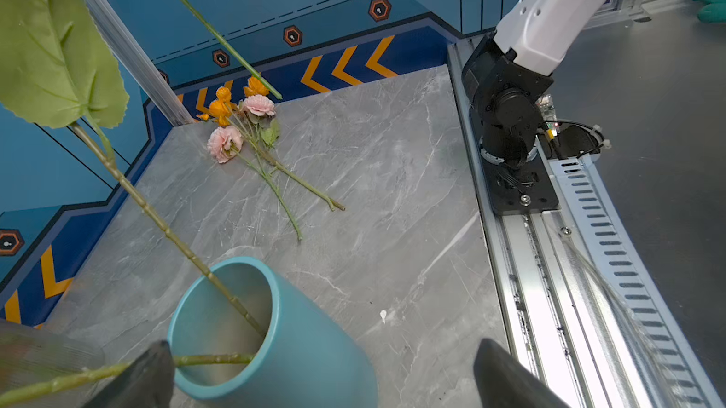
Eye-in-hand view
Along the approach vector, what's the offset from the TCP to the blue vase at (x=300, y=396), in m? Roughly is fine.

0.05

The blue vase at (x=300, y=396) is on the left or the right of the end effector?

left

